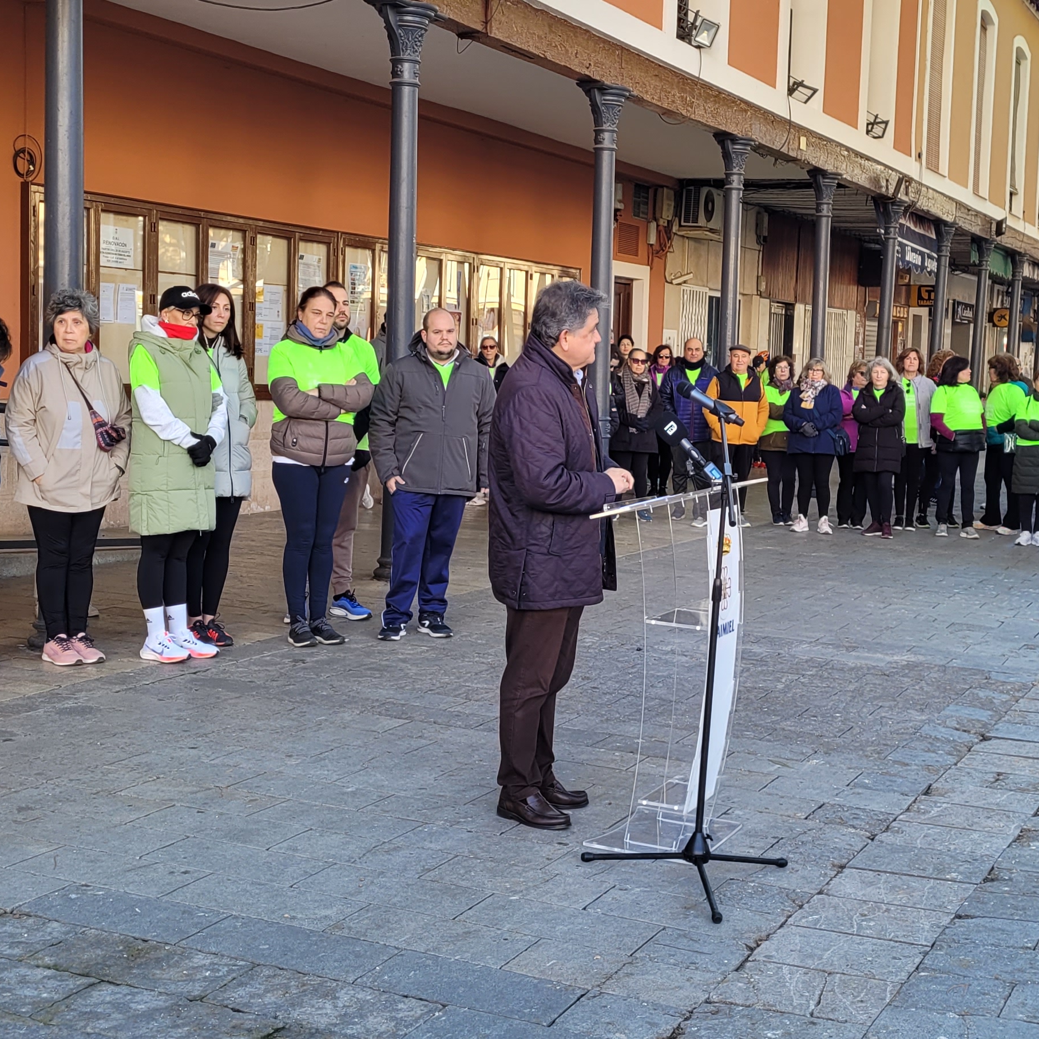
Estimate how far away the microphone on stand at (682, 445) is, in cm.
410.7
